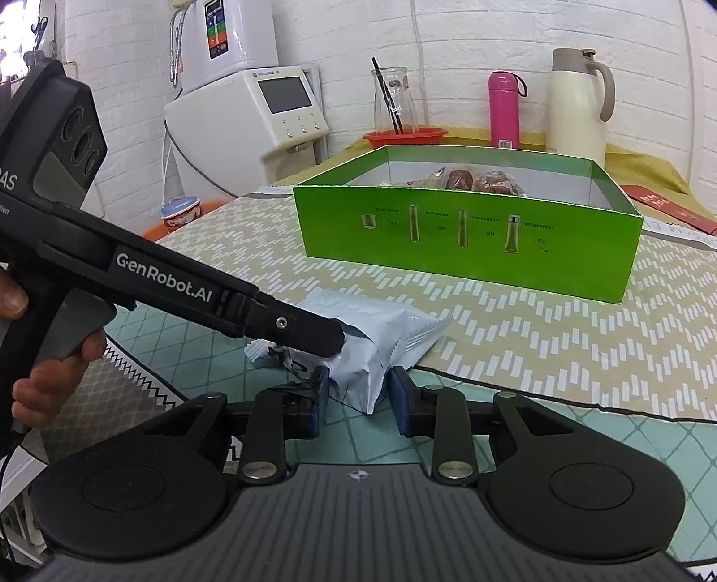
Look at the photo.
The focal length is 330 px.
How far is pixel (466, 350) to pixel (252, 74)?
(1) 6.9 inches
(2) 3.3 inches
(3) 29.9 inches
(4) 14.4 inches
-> (3) 29.9 inches
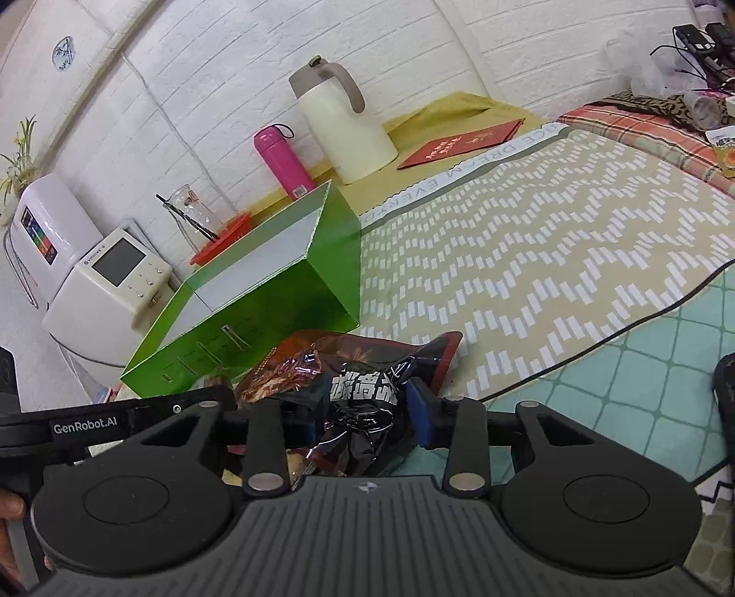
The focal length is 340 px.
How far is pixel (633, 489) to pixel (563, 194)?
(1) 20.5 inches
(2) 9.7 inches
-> (2) 9.7 inches
